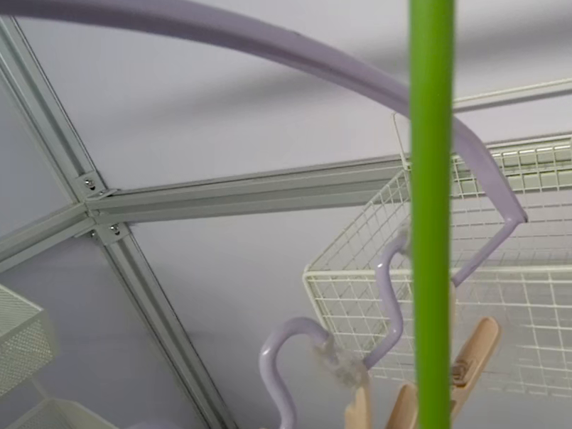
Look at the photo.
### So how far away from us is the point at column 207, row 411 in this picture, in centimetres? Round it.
83

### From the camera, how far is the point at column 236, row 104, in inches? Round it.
20

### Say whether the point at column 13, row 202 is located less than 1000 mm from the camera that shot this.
yes

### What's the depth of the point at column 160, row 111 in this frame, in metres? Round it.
0.60

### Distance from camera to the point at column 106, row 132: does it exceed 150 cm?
no

